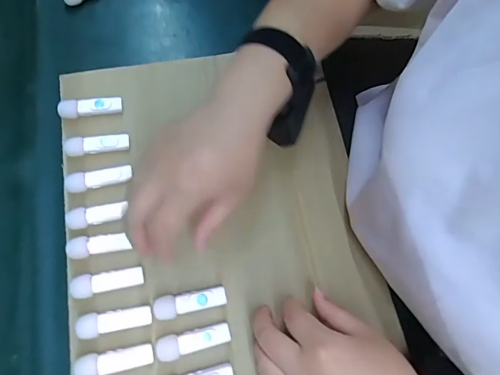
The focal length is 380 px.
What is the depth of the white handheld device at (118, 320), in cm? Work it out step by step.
Opposite edges: (74, 330), (151, 311)
Physical size: about 6.9 cm
Size in pixels = sqrt((151 - 74)^2 + (330 - 311)^2) = 79 px
Distance = focal length * physical size / size in pixels = 380 * 6.9 / 79 = 33.2 cm
